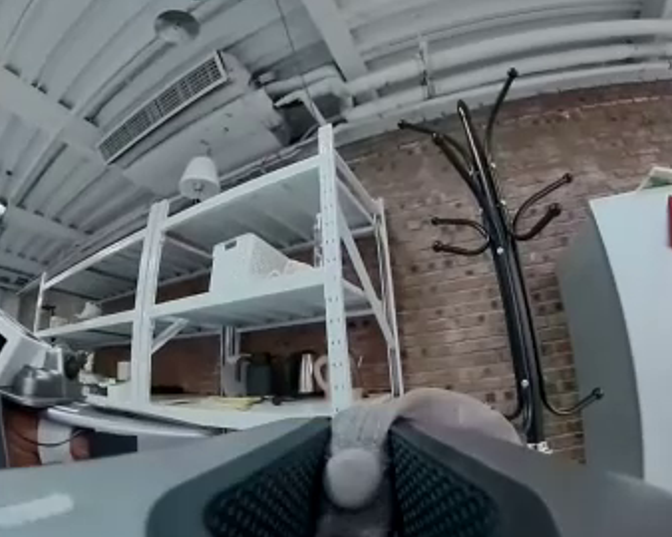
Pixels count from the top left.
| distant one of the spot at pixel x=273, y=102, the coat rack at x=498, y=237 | The spot at pixel x=273, y=102. |
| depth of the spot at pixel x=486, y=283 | 4 feet. |
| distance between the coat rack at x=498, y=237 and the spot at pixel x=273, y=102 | 5 feet. |
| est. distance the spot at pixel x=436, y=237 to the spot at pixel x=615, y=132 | 4 feet. |
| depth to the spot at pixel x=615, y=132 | 4 feet. |
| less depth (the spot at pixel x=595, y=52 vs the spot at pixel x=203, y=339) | The spot at pixel x=595, y=52. |
